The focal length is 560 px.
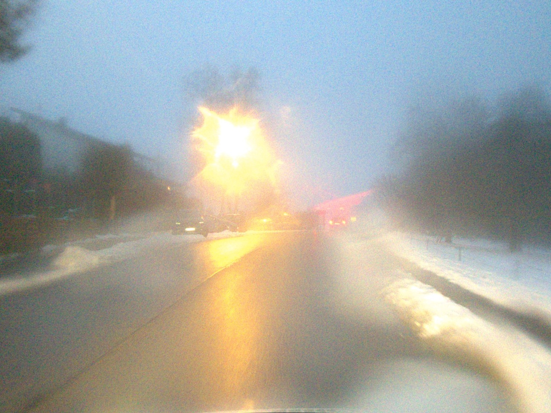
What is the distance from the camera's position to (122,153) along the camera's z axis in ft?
91.2

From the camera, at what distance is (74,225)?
21443mm

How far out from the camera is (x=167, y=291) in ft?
33.1

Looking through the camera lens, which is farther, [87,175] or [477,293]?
[87,175]

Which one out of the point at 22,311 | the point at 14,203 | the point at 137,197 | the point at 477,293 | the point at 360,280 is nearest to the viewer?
the point at 22,311

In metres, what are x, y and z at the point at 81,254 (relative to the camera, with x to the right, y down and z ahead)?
(-4.99, 1.18, 14.45)

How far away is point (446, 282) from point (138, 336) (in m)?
6.50

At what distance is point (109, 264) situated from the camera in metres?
14.6

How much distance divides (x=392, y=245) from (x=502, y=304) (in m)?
12.9

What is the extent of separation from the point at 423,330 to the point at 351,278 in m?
5.18

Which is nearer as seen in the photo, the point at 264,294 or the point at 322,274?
the point at 264,294

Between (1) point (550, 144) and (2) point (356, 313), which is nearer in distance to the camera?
(2) point (356, 313)

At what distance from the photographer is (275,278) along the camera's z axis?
12016 mm

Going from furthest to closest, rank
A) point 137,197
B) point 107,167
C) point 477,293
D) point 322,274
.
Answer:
point 137,197 → point 107,167 → point 322,274 → point 477,293

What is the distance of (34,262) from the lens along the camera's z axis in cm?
1404

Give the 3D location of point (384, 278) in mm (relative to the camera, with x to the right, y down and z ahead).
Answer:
(2256, 1423, 11433)

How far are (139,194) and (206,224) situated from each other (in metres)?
5.18

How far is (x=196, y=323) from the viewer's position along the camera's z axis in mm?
7367

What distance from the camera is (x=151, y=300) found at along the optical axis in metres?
9.06

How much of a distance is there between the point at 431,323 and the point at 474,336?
93cm

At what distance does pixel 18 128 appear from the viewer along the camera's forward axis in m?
26.0

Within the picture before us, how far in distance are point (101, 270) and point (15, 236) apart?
3583 millimetres

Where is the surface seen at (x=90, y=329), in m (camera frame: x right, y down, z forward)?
(-2.28, 1.43, 6.88)
